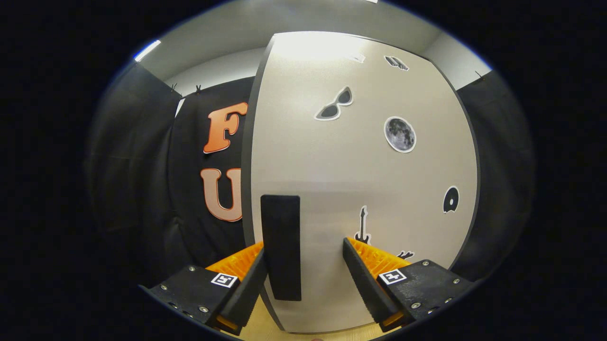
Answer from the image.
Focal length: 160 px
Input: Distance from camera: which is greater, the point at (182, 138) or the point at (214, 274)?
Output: Depth comparison of the point at (182, 138) and the point at (214, 274): the farther is the point at (182, 138).
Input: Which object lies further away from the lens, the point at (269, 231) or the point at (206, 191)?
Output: Of the point at (269, 231) and the point at (206, 191), the one with the larger depth is the point at (206, 191).
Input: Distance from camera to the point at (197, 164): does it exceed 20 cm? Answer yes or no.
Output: yes
